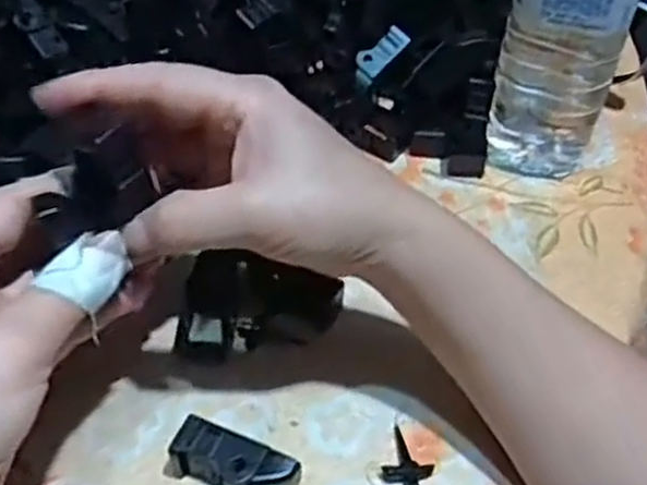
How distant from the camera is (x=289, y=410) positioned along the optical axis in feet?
1.205

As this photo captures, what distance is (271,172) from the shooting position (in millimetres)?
285

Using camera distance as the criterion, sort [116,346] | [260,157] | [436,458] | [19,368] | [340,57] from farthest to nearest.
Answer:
1. [340,57]
2. [116,346]
3. [436,458]
4. [260,157]
5. [19,368]

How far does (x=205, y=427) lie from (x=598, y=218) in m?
0.242

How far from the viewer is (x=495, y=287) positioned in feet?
0.984

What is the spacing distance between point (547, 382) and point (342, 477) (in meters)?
0.095

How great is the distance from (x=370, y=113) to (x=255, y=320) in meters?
0.157

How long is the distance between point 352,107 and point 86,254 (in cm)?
23.8

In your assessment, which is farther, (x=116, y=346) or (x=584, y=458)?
(x=116, y=346)

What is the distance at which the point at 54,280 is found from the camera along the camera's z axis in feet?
0.925

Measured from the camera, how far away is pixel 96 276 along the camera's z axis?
28.9 centimetres

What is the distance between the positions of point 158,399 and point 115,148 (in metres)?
0.125

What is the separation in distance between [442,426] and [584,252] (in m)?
0.134

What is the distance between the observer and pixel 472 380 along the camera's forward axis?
0.323 metres

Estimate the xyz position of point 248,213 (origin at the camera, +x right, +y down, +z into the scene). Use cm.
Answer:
(-2.5, -1.0, 27.9)

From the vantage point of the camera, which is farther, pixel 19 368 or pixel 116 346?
pixel 116 346

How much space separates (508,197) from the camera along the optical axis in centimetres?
45.7

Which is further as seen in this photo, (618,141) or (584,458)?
(618,141)

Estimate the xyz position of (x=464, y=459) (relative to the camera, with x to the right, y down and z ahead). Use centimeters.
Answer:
(6.0, 9.2, 35.1)

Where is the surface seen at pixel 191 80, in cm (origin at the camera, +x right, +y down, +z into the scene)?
(-4.7, -5.8, 29.5)

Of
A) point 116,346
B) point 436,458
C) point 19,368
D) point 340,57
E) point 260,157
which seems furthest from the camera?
point 340,57

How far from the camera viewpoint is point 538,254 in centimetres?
42.7

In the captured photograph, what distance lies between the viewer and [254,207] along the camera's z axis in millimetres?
279
